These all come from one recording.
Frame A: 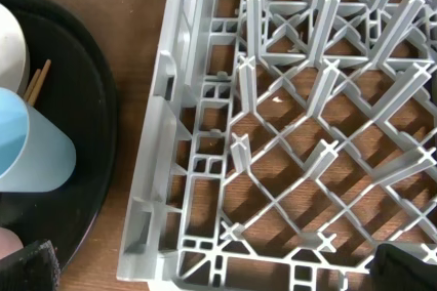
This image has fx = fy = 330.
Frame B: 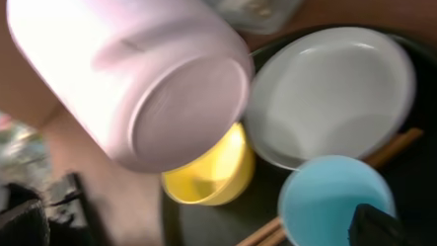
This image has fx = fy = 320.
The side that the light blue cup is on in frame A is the left.
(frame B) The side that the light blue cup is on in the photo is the right.
